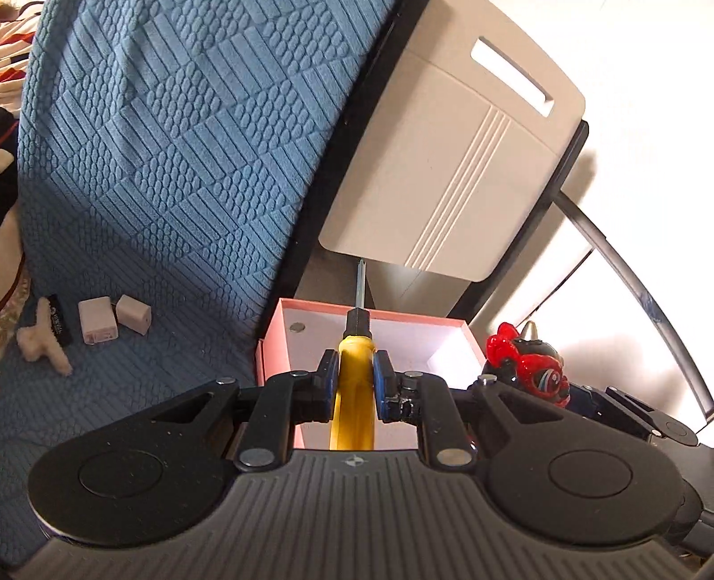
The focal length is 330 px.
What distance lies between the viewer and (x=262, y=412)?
0.075 meters

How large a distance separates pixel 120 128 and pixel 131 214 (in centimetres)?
10.2

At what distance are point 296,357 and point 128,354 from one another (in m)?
0.240

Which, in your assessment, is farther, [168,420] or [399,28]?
[399,28]

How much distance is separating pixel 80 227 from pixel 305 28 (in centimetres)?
32.9

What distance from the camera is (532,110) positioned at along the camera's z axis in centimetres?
35.1

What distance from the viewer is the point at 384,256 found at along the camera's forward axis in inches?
16.64

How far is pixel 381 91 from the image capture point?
283 millimetres

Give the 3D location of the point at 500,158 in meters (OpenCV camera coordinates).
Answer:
(0.184, -0.162, 0.386)

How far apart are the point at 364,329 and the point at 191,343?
35.6cm

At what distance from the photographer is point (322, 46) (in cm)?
24.7

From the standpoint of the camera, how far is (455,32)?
0.866ft

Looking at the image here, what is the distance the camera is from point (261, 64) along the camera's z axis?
249mm

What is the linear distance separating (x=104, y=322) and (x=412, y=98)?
45.2 centimetres

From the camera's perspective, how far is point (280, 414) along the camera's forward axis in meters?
0.075

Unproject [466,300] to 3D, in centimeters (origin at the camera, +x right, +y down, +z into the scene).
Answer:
(19.2, 3.0, 57.2)

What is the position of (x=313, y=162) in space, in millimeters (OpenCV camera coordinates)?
(-43, -119, 316)

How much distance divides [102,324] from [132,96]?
27.9 cm

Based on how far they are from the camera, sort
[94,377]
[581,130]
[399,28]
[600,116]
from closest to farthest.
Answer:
[399,28] < [94,377] < [581,130] < [600,116]

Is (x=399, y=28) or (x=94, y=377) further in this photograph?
(x=94, y=377)

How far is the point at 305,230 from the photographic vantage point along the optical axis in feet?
1.186

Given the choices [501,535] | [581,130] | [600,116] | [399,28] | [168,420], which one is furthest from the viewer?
[600,116]

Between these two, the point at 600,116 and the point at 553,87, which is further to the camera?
the point at 600,116
